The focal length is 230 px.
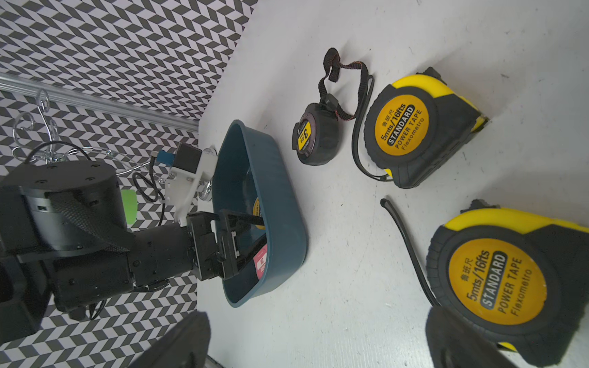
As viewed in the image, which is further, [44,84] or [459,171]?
[44,84]

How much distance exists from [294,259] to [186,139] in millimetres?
720

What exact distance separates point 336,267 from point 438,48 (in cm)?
20.7

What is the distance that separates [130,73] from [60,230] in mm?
625

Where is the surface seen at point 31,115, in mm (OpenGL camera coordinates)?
(-688, 167, -608)

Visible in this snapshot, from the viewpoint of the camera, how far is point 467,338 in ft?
0.226

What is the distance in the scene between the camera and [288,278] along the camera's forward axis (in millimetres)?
299

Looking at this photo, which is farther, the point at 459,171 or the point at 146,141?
the point at 146,141

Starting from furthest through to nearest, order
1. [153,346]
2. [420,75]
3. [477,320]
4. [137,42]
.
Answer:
[137,42], [420,75], [477,320], [153,346]

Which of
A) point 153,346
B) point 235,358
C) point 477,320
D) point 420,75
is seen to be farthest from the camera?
point 235,358

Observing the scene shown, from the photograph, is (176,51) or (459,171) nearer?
(459,171)

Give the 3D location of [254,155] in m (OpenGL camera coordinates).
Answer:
(-0.051, 0.033, -0.295)

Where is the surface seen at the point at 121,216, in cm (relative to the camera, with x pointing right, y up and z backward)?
(-16.5, -2.9, -21.8)

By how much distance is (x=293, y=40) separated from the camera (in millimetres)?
343

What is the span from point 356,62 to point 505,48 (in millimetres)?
118

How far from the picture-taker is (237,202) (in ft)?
1.405

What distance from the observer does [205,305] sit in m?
0.571

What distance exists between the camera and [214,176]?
0.425 m

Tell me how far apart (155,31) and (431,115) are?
648 millimetres

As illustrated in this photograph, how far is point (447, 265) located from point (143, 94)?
86.5 cm

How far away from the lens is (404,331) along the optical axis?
0.183 meters

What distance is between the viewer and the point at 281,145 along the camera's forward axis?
13.66 inches

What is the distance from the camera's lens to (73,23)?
1.665 feet
